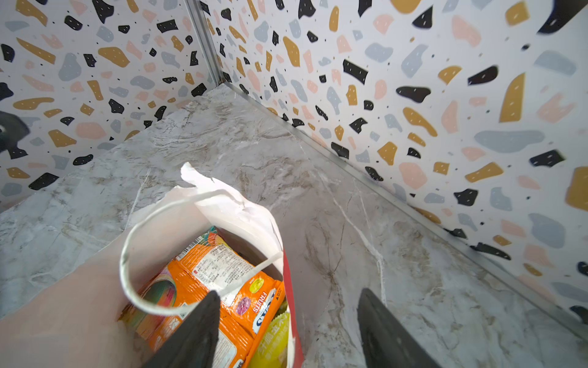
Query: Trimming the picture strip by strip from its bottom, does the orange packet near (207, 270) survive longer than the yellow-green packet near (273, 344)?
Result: yes
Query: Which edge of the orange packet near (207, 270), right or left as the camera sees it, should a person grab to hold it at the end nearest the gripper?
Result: right
